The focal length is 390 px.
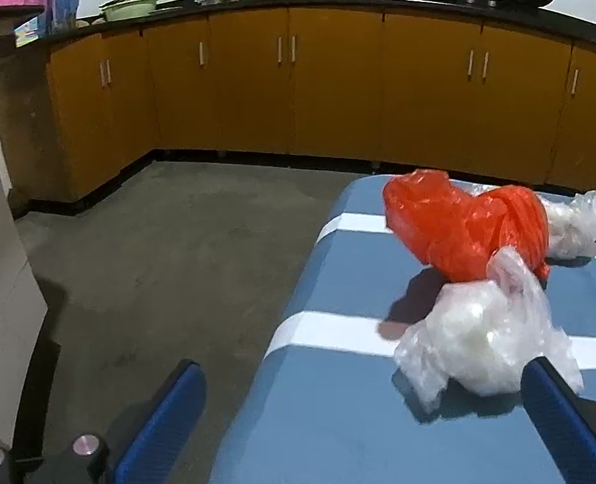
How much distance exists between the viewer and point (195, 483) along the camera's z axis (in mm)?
599

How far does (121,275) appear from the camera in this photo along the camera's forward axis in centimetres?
114.7

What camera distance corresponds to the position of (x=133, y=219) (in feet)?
4.713

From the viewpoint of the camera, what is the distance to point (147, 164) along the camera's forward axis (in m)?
1.948

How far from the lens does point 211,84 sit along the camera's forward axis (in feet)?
5.252

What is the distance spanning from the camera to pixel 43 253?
4.205ft

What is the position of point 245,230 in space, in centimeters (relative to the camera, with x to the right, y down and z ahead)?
(-18.2, -4.0, 132.5)

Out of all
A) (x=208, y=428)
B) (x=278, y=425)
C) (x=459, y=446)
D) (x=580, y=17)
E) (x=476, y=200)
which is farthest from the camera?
(x=580, y=17)

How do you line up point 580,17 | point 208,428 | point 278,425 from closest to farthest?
1. point 278,425
2. point 208,428
3. point 580,17

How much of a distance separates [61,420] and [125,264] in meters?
0.593

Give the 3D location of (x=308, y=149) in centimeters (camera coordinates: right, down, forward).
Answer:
(3.8, -40.1, 164.7)

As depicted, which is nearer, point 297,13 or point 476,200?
point 476,200

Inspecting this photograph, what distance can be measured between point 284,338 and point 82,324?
981 millimetres

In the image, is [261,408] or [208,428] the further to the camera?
[208,428]

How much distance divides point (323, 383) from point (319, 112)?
1.484m

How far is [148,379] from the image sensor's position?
0.809 metres

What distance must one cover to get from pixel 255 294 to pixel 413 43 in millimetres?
1077

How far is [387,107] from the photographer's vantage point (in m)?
1.445

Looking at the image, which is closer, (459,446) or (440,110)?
(459,446)

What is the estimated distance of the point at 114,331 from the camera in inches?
37.00

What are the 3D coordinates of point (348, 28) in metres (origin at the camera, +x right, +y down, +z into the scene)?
(0.163, -0.830, 1.321)

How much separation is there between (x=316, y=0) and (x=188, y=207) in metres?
0.952

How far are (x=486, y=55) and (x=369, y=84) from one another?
0.479m
